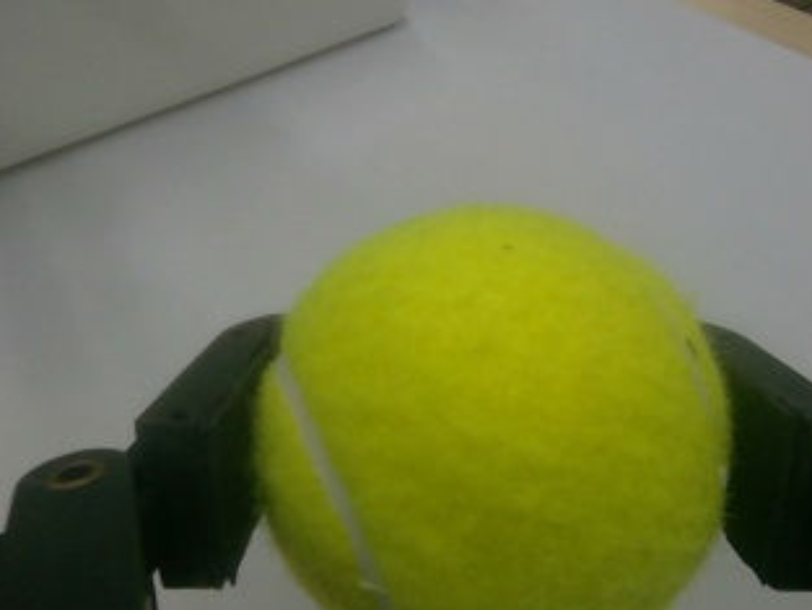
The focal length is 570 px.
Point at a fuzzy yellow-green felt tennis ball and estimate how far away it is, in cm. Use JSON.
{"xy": [491, 419], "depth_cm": 6.3}
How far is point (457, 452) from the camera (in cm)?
6.3
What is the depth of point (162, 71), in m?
0.271
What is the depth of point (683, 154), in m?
0.263
